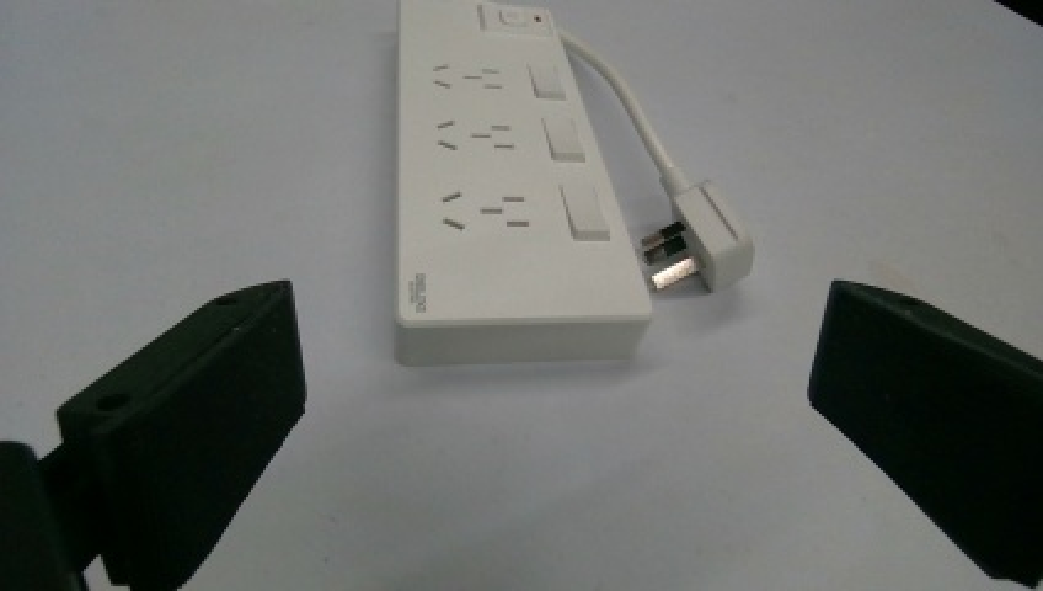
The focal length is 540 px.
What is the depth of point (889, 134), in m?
0.322
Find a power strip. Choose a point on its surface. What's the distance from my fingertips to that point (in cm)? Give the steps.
Where the fingertips would meet: pixel (569, 305), depth ≈ 11.2 cm
Power strip: pixel (522, 289), depth ≈ 17.6 cm
Ahead = object depth - fingertip depth = 17.6 - 11.2 = 6.4 cm
Right of the fingertips ≈ -1.0 cm
Down from the fingertips ≈ -0.4 cm
Total distance = sqrt(ahead^2 + right^2 + down^2) = sqrt(6.4^2 + (-1.0)^2 + (-0.4)^2) = 6.5 cm
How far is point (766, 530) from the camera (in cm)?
16.4
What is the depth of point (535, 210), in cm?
19.9
